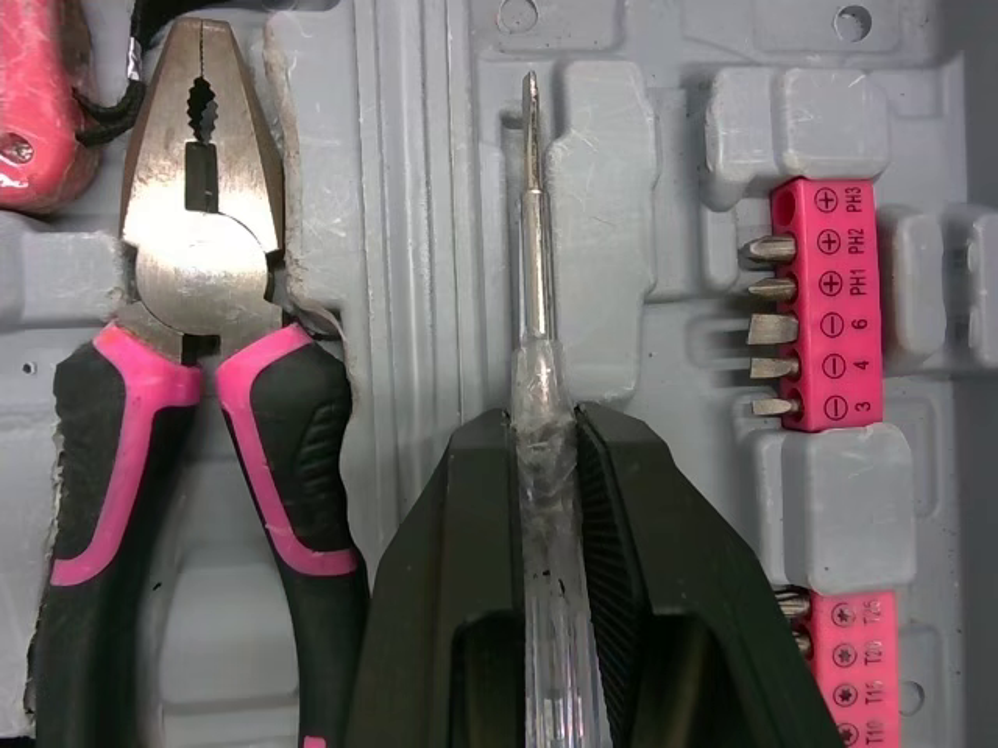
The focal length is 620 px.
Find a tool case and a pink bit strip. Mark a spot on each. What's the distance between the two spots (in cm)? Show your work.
Tool case: pixel (691, 105), depth: about 11.9 cm
Pink bit strip: pixel (158, 382), depth: about 10.3 cm
Offset in the image plane: about 10.9 cm
Depth offset = 11.9 - 10.3 = 1.6 cm
Distance = sqrt(offset in the image plane^2 + depth offset^2) = sqrt(10.9^2 + 1.6^2) = 11.0 cm
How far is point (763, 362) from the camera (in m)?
0.12
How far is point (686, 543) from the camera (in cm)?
6.6
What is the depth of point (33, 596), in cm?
11.0
